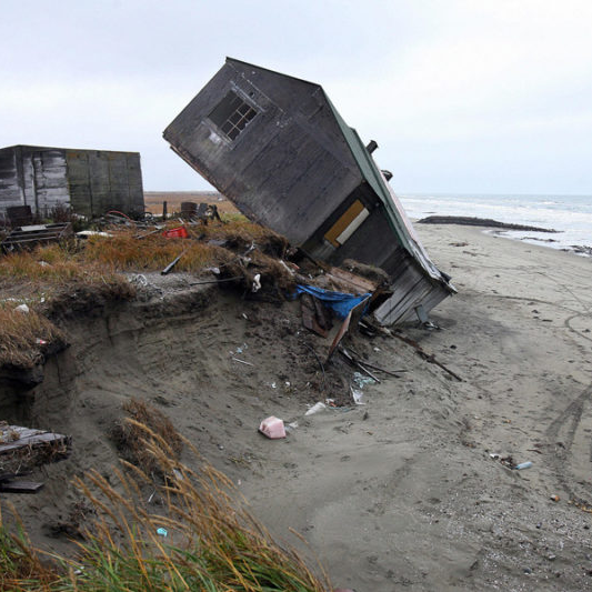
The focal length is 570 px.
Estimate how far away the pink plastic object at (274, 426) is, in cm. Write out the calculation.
Opposite edges: (258, 428), (286, 428)
True size ≈ 34.6 cm
Apparent size = 286 - 258 = 28 px
Depth = focal length × true size / apparent size = 570 × 34.6 / 28 = 704.4 cm
